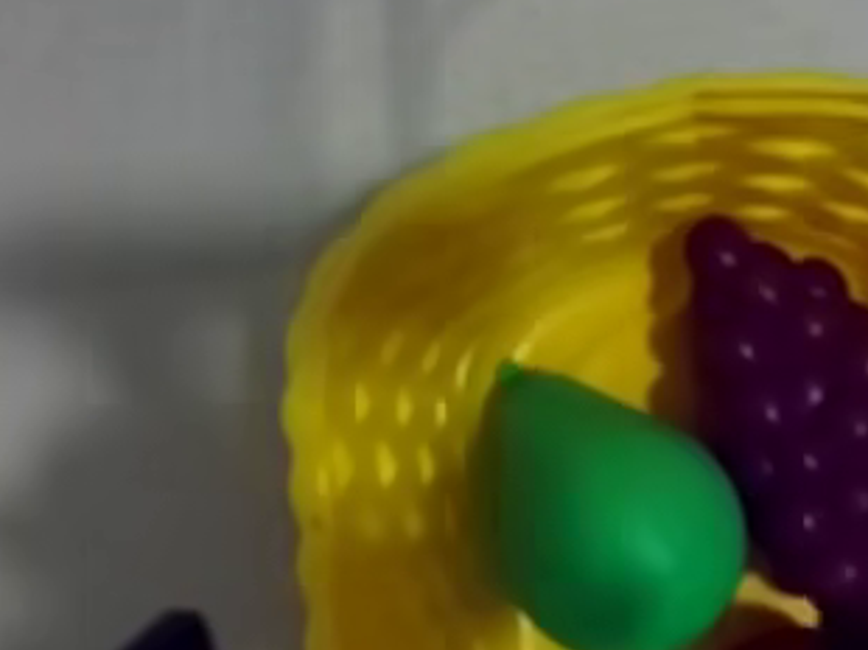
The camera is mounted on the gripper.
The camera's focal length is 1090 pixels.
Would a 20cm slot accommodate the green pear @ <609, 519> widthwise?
Yes
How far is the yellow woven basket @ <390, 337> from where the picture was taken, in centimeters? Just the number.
26.6
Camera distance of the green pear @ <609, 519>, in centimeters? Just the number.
27.2
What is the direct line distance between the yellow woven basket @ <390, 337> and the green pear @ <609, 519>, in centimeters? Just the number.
7.2
